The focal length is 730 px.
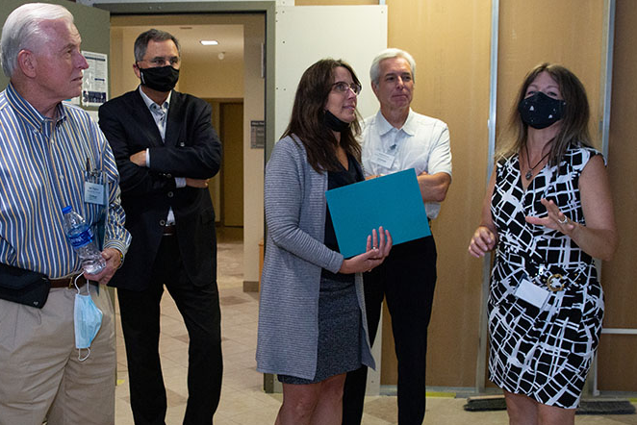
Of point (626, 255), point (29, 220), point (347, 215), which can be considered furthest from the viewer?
point (626, 255)

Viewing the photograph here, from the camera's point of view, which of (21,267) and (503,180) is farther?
(503,180)

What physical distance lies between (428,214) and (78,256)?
5.52 ft

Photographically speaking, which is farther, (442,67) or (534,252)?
(442,67)

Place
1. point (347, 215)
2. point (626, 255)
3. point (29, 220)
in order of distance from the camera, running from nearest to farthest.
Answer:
point (29, 220) < point (347, 215) < point (626, 255)

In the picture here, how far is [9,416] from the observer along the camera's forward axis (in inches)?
79.9

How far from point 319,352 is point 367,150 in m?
1.22

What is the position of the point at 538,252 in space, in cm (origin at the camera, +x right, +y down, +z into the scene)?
(70, 13, 234)

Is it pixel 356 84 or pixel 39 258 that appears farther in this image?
pixel 356 84

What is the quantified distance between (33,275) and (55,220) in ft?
0.54

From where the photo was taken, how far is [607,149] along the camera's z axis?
4.15 metres

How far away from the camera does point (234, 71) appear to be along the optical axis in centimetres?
1170

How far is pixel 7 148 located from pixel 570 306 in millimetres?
1720

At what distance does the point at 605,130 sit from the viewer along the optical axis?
13.5 feet

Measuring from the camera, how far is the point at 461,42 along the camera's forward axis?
4.16 metres

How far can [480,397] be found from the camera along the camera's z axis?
162 inches

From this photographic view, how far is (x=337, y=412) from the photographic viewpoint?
8.34ft

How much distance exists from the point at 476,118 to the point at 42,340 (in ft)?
9.40

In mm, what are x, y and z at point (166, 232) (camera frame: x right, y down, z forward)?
(-624, 82, 3001)

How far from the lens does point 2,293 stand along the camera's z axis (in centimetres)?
199

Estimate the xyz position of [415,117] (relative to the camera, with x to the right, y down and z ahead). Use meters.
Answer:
(0.44, -0.43, 3.34)

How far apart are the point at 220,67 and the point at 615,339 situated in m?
8.69

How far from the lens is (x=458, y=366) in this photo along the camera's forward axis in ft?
14.0
